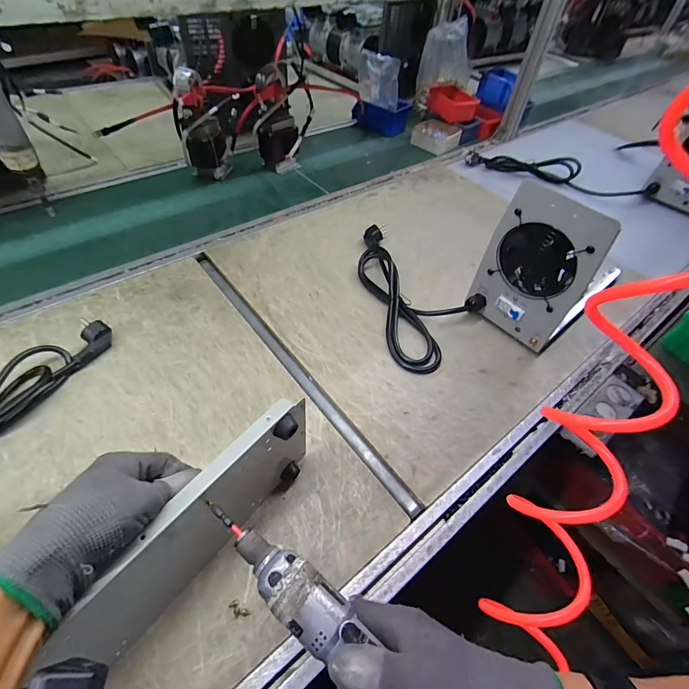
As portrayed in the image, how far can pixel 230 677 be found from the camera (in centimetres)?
34.7

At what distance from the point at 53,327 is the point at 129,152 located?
25.07 inches

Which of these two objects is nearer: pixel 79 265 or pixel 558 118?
pixel 79 265

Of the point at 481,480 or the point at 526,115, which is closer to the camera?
the point at 481,480

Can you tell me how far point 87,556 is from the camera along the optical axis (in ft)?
0.803

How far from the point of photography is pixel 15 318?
1.984ft

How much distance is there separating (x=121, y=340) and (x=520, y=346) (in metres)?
0.644

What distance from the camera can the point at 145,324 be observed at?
0.608 m

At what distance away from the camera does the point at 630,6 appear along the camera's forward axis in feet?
5.734

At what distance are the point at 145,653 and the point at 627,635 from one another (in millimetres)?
1148

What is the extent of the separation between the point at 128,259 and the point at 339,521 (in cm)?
59.9

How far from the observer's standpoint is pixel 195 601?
1.251ft

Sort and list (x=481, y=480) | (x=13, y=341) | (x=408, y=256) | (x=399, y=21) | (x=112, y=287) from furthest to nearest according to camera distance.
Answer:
(x=399, y=21) > (x=408, y=256) > (x=112, y=287) > (x=13, y=341) > (x=481, y=480)

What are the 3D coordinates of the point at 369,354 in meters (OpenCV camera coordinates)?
(0.041, 0.017, 0.594)

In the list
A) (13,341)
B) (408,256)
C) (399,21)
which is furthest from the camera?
(399,21)

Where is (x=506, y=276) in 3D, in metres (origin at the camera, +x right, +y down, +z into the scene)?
(0.254, -0.106, 0.588)

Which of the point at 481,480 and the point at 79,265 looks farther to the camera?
the point at 79,265

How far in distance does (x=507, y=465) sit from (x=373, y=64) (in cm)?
112.2

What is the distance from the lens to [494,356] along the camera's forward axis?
0.616 m

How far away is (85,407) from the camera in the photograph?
51.0 centimetres

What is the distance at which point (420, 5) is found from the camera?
3.980 feet

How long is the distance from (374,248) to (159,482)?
58.7 cm

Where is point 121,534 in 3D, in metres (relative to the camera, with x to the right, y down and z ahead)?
(-0.154, 0.132, 0.258)
